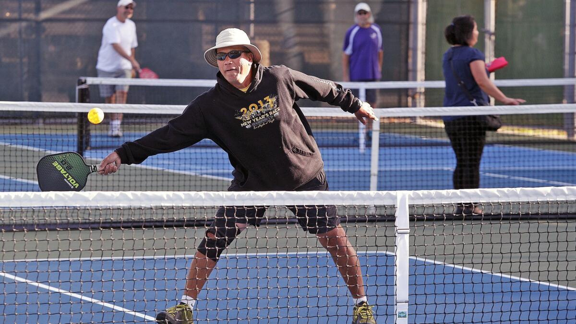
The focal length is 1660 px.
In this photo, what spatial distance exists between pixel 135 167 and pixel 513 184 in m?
4.84

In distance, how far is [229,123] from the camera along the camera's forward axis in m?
7.93

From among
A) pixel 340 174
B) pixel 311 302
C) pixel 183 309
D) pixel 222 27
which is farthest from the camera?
pixel 222 27

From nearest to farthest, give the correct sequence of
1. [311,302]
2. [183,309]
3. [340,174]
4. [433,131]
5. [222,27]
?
[183,309] < [311,302] < [340,174] < [433,131] < [222,27]

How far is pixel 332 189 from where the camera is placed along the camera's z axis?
17.4 meters

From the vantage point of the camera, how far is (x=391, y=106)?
105 ft

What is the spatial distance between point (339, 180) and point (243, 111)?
1089 centimetres

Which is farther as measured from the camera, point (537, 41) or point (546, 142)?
point (537, 41)

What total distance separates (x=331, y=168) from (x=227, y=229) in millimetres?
12567

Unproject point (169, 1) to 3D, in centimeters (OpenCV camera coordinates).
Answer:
(-220, -299, 3080)

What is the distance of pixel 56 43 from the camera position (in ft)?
99.6

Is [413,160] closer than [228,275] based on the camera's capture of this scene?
No

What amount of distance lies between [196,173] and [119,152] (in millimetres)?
11298

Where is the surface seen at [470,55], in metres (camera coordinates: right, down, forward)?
(1.52, -0.88, 13.81)

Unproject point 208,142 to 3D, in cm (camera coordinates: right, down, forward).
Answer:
(-114, -28, 2376)

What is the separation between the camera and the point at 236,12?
3110 centimetres

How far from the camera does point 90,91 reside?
2923 cm

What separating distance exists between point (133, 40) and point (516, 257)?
44.1ft

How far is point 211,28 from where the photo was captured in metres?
31.3

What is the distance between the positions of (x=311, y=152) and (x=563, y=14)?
22.6 m

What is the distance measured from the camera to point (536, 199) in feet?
21.9

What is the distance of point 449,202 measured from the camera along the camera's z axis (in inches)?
264
